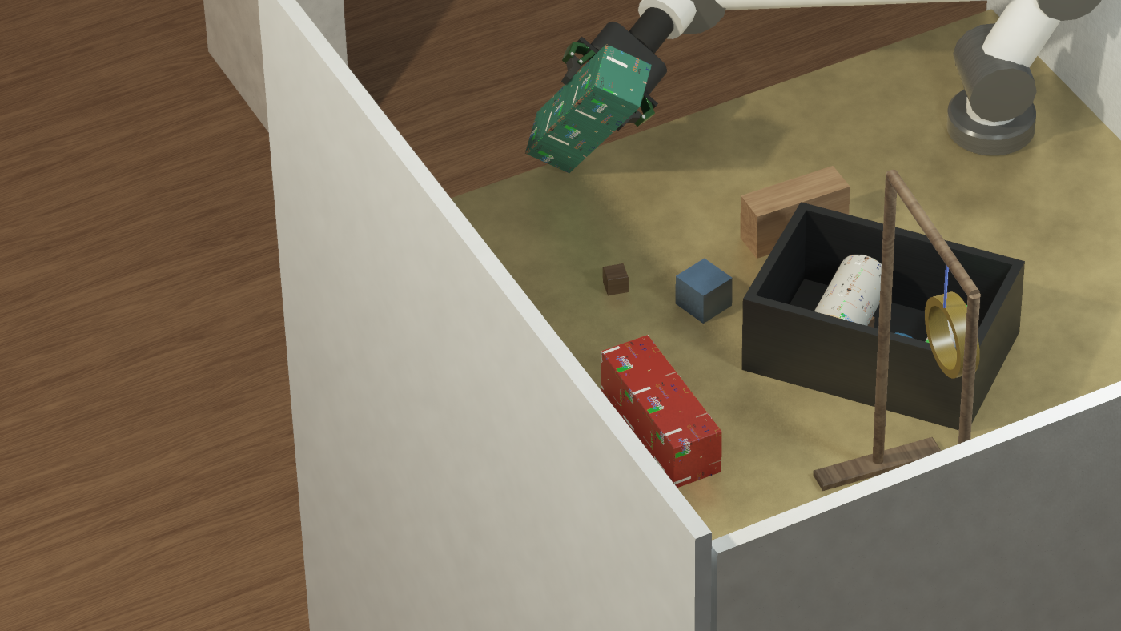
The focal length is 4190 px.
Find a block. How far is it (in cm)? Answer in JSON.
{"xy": [782, 203], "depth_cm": 540.0}
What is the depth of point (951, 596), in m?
4.69
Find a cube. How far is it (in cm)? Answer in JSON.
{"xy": [615, 279], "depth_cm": 536.5}
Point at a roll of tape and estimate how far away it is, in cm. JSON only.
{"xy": [942, 334], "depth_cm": 484.1}
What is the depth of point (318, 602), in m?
5.85
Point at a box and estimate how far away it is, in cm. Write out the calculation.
Position in the image: (588, 108)
Opposite edges: (564, 85), (611, 132)
Span in the image = √((611 - 564)² + (132 - 85)²) = 66 px
Actual span ≈ 9.1 cm
Depth = focal length · actual span / span in the image = 4190 · 9.1 / 66 = 577.7 cm
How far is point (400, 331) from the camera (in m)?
5.10
